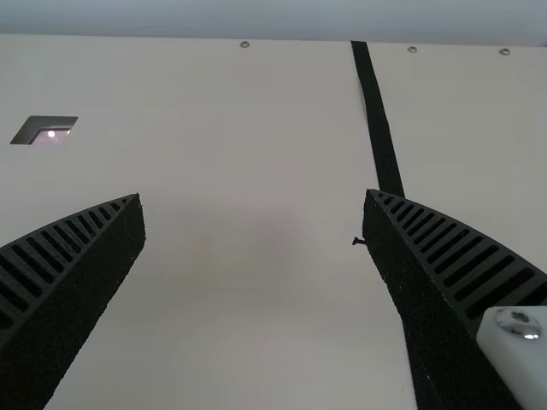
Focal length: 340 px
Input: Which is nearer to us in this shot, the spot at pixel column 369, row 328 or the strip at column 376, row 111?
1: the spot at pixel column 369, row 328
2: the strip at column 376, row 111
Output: 1
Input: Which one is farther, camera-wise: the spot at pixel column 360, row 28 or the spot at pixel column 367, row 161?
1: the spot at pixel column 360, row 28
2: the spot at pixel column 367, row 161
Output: 1
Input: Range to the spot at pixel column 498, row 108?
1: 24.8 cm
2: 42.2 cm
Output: 2
